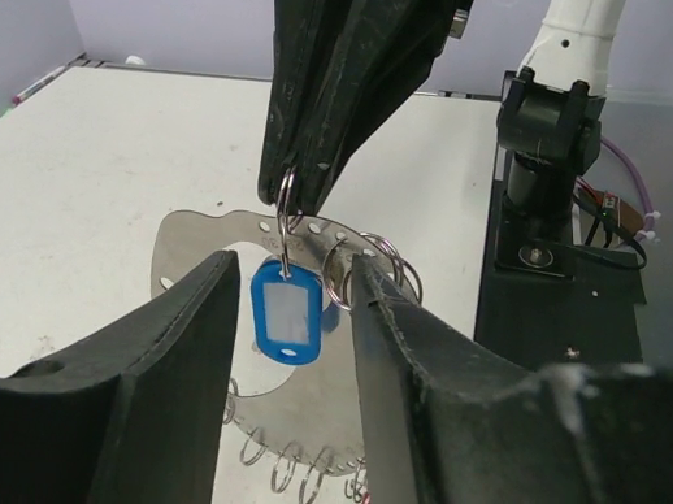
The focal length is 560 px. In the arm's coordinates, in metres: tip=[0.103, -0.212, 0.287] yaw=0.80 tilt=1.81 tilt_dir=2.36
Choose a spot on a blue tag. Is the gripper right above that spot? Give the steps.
Blue tag: pixel (286, 299)
Going straight down, the gripper lands: below the picture
Error right in the picture ≈ -0.005 m
Error up in the picture ≈ 0.015 m
Picture right, in the arm's axes = (cos(yaw), sin(yaw)) = (cos(0.80), sin(0.80)) = (0.697, 0.717)
Picture up, in the arm's axes = (-sin(yaw), cos(yaw)) = (-0.717, 0.697)
Move = error right × picture right + error up × picture up = -0.005 × (0.697, 0.717) + 0.015 × (-0.717, 0.697) = (-0.014, 0.007) m
New position = tip + move = (0.103, -0.212) + (-0.014, 0.007) = (0.089, -0.205) m
Distance to move = √((-0.014)² + 0.007²) = 0.016 m
Lined up (within 0.02 m)? 0.016 < 0.02, so yes
